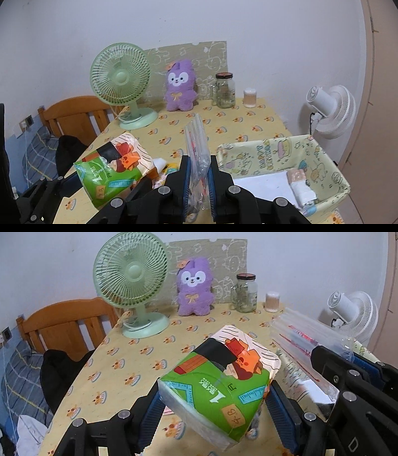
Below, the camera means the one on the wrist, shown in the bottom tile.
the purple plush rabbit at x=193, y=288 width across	12.8 cm
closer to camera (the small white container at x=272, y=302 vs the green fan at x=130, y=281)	the green fan
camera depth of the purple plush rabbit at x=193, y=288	59.2 cm
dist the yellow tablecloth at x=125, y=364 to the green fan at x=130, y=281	21.2 cm
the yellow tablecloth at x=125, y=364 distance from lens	39.0 cm
